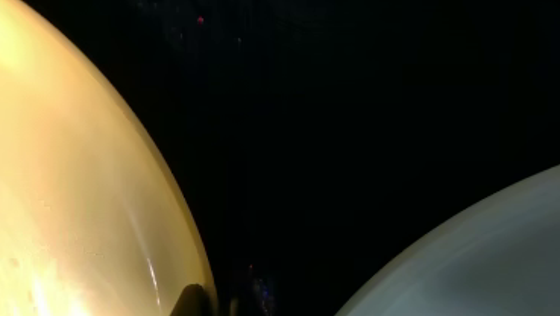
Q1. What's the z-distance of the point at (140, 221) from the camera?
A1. 0.100m

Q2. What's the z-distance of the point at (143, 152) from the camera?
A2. 0.097m

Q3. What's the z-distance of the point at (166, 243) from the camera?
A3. 0.099m

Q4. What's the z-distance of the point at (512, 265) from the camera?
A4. 0.096m

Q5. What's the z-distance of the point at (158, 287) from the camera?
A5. 0.102m

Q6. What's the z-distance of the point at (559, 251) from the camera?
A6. 0.096m

